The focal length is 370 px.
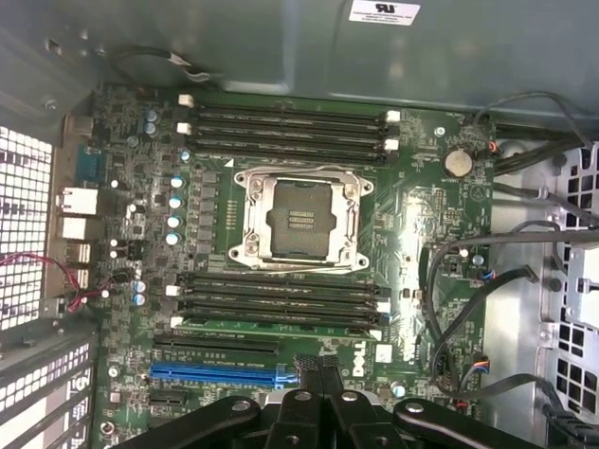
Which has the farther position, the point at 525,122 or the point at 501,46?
the point at 525,122

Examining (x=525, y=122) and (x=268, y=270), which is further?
(x=525, y=122)

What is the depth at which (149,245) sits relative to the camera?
275 millimetres

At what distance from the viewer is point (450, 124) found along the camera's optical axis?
0.28 meters

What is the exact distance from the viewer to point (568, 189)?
0.29 metres

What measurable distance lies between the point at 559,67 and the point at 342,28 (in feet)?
0.41

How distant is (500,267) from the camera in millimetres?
285

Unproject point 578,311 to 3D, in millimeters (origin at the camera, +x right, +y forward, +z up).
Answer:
(154, 203, -48)

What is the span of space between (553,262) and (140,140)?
331 millimetres

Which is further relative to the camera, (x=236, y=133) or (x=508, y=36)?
(x=236, y=133)

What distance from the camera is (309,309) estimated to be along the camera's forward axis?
0.892ft

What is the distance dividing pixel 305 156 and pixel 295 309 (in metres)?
0.11

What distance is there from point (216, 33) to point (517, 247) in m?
0.26

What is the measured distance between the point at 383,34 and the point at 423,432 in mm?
179

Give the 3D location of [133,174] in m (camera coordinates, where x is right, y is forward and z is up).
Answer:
(-0.123, 0.276, 0.037)

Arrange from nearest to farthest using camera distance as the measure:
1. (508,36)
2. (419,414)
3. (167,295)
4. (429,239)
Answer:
(419,414) → (508,36) → (167,295) → (429,239)

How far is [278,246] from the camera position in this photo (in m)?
0.27

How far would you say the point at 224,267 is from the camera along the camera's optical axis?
275 millimetres

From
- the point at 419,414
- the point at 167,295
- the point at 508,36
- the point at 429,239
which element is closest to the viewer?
the point at 419,414

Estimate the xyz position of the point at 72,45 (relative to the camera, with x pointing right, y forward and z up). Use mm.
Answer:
(-125, 204, 98)

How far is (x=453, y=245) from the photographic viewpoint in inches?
10.44

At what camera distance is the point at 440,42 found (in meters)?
0.19

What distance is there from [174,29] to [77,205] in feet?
0.43
